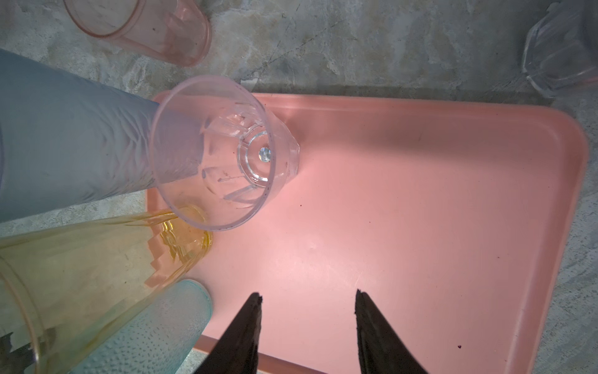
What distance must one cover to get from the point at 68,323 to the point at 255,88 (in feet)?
0.647

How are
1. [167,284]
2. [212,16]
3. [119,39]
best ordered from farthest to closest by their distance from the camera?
[212,16] → [167,284] → [119,39]

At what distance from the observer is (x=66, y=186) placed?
10.8 centimetres

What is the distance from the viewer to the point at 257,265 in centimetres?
22.5

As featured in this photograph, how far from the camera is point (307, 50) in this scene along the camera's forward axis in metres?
0.192

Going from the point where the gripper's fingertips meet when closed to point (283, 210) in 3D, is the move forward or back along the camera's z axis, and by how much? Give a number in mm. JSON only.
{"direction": "forward", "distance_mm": 117}

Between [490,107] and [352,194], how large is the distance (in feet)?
0.391

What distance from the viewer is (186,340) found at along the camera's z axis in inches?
7.82

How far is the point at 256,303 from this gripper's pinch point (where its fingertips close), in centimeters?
2.2

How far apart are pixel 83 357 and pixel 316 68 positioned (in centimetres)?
24.3

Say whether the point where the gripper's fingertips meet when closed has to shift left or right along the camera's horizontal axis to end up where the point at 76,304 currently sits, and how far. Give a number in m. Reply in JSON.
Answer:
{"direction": "left", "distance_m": 0.122}

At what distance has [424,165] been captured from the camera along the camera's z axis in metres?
0.179

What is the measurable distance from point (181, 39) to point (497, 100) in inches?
10.31

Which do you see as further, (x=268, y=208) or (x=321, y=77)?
(x=268, y=208)

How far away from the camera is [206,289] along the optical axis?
0.799ft

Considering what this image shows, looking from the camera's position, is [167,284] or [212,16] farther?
[212,16]

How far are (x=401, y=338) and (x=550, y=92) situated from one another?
0.744 ft

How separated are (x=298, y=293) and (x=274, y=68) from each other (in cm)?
21.2

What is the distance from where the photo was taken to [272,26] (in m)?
0.196

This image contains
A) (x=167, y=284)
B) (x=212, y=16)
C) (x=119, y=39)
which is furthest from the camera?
(x=212, y=16)

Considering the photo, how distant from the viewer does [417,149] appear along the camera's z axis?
179mm

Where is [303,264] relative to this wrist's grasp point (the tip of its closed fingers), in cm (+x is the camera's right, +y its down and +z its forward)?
(-0.3, 2.5, 11.9)

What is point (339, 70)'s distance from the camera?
0.617 feet

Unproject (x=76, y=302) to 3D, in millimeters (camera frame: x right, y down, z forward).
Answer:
(-123, 59, 112)

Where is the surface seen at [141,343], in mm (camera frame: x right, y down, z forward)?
(-130, 116, 164)

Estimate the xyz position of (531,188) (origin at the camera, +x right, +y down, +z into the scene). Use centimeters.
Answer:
(17.5, 0.3, 16.4)

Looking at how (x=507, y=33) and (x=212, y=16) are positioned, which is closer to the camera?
(x=507, y=33)
